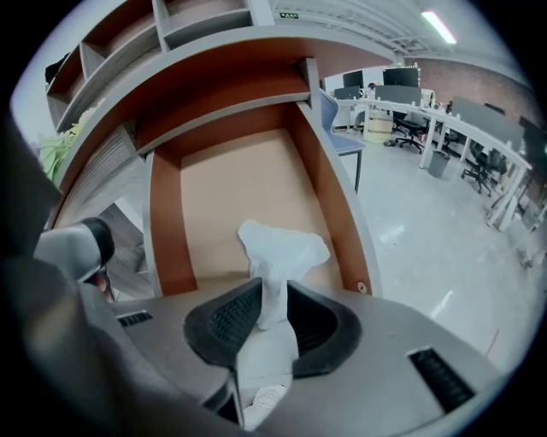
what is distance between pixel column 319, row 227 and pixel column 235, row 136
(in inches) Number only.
6.9
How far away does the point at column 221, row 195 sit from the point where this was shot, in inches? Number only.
6.2
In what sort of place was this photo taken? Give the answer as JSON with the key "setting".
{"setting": "indoor office or workspace"}
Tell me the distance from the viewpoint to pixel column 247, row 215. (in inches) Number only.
6.0
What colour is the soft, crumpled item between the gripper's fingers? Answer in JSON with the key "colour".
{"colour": "white"}
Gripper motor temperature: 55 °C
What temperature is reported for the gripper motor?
55 °C
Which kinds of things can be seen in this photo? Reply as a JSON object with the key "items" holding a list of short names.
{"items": ["gripper", "white tissue or cloth", "shelving", "desks", "chairs", "monitors", "ceiling light"]}
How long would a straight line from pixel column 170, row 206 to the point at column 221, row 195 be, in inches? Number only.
2.5
